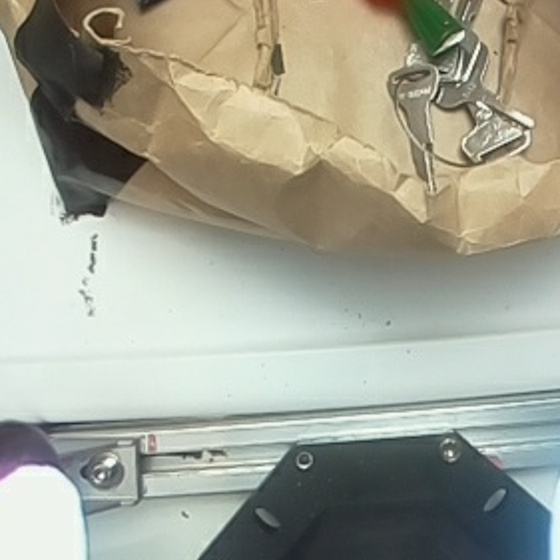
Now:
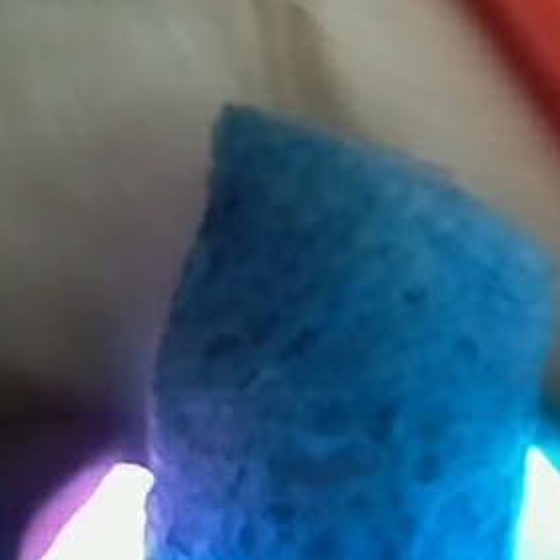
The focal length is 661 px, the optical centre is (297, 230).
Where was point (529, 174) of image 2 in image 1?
out of view
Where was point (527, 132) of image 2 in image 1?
out of view
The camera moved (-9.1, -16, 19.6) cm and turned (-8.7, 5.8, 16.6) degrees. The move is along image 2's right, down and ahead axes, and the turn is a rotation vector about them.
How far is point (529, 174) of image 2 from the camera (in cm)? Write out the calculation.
Match in image 1: out of view, so can't triangulate
Depth by eye ≈ 8.4 cm
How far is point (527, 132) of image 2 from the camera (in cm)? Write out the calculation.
Match in image 1: out of view, so can't triangulate
Depth by eye ≈ 8.4 cm
